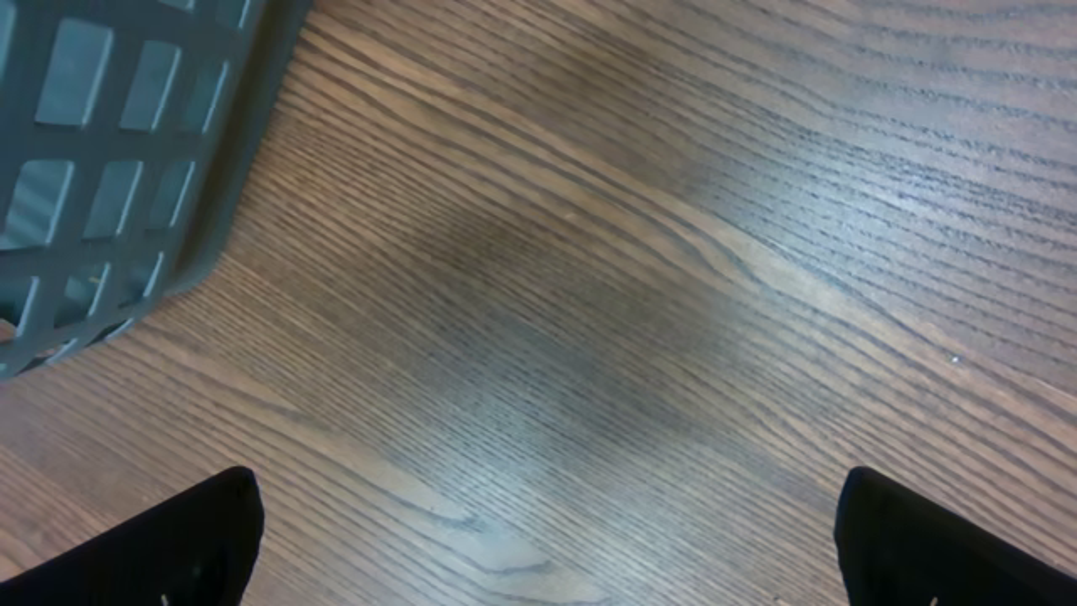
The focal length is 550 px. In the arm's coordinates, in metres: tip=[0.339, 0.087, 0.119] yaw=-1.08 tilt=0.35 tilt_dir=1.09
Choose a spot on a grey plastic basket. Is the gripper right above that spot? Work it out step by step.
Grey plastic basket: at (91, 202)
Where the gripper would land: (603, 336)
Gap right in the image ≈ -0.144 m
Gap up in the image ≈ 0.050 m
Image right, in the arm's axes = (cos(yaw), sin(yaw)) = (cos(-1.08), sin(-1.08)) = (0.471, -0.882)
Image up, in the arm's axes = (-sin(yaw), cos(yaw)) = (0.882, 0.471)
Move = gap right · image right + gap up · image up = -0.144 · (0.471, -0.882) + 0.050 · (0.882, 0.471) = (-0.024, 0.151) m
Target = tip + move = (0.339, 0.087) + (-0.024, 0.151) = (0.315, 0.238) m
Length of the move = √((-0.024)² + 0.151²) = 0.153 m
Lined up (within 0.02 m)? 0.153 ≥ 0.02, so no
